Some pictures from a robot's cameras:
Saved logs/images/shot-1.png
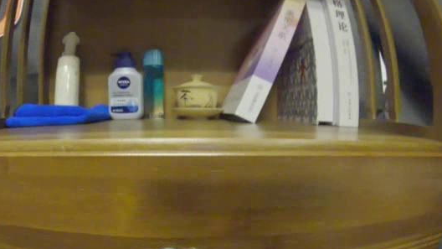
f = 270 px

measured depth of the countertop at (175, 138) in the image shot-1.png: 15.8 cm
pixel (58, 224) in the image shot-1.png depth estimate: 13.8 cm
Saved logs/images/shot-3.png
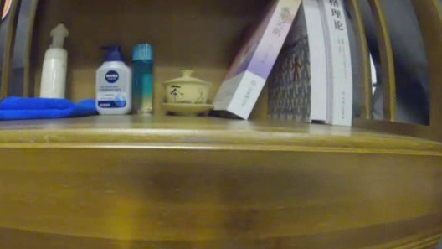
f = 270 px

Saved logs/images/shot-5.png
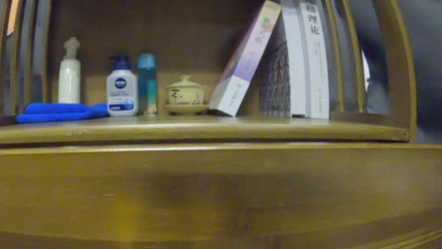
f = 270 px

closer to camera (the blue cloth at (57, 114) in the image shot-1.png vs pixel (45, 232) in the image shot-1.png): pixel (45, 232) in the image shot-1.png
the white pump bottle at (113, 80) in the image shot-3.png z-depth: 42.2 cm
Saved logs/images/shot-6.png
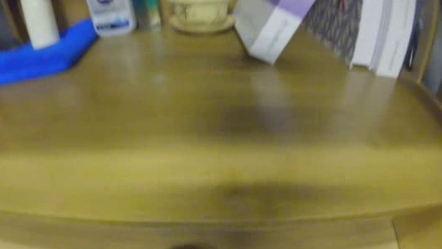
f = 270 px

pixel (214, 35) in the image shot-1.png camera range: 50.6 cm
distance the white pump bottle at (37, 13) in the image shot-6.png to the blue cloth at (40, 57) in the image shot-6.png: 10.7 cm
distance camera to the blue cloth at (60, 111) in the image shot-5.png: 38.4 cm
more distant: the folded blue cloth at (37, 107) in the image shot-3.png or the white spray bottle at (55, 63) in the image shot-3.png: the white spray bottle
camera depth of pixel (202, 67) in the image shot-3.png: 49.6 cm
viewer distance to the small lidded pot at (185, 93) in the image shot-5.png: 48.4 cm
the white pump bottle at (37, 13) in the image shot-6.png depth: 28.7 cm
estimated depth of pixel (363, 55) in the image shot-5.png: 91.9 cm
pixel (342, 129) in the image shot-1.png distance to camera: 29.5 cm
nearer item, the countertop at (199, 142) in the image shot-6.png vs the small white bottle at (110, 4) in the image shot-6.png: the countertop
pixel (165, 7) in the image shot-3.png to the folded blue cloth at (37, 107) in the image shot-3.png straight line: 32.4 cm
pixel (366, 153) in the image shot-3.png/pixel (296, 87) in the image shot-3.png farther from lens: pixel (296, 87) in the image shot-3.png
